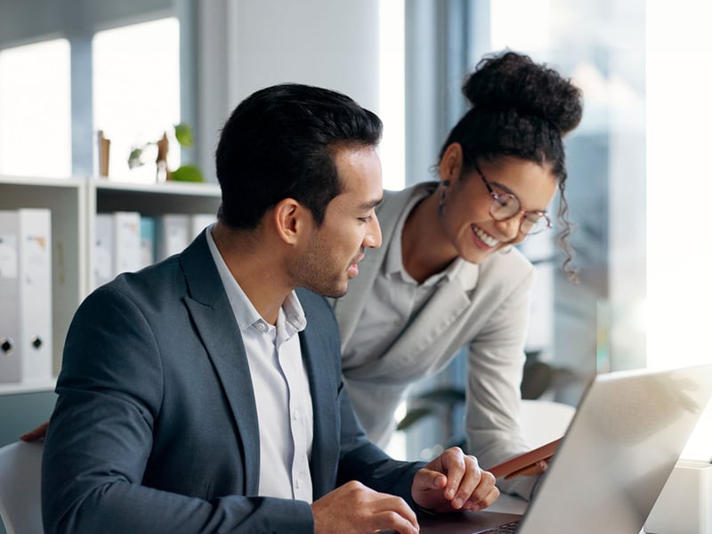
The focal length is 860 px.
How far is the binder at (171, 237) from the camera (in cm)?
264.8
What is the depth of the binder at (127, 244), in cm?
252.0
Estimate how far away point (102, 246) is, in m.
2.48
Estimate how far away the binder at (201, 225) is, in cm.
268.4
